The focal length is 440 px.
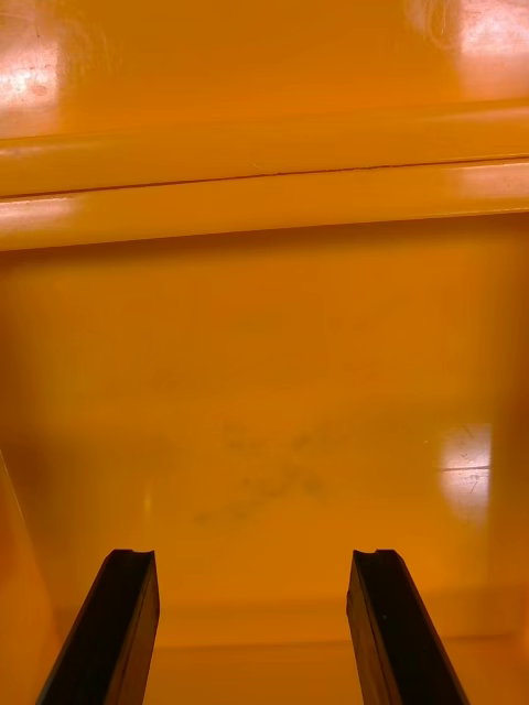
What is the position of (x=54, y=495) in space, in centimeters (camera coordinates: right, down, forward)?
(-11.3, 8.1, 24.4)

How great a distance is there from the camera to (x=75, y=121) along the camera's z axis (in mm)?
179

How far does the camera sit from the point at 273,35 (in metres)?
0.168

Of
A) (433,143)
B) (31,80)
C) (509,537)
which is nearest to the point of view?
(433,143)

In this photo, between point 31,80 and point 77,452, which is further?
point 77,452

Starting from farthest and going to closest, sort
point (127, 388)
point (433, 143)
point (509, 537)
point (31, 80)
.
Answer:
point (509, 537) → point (127, 388) → point (31, 80) → point (433, 143)

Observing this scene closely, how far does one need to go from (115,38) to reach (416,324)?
177 millimetres

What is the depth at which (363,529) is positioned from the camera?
0.827ft

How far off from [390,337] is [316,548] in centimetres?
13.5

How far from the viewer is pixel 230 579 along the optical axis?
0.266 meters

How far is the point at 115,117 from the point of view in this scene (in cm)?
17.8

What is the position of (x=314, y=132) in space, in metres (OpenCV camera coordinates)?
(0.017, -0.062, 0.122)

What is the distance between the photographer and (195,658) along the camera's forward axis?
0.931 feet

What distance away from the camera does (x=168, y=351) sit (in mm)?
214

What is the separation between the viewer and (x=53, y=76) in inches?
6.81

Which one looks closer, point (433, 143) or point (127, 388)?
point (433, 143)

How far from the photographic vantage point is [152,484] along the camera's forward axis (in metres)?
0.241

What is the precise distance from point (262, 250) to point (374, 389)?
0.090m

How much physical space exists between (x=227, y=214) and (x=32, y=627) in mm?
278

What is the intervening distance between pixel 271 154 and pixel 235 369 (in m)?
0.114

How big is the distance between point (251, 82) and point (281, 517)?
21.7cm

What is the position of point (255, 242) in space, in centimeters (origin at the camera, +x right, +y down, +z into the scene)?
(0.0, -4.9, 19.6)

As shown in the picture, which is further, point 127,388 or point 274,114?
point 127,388
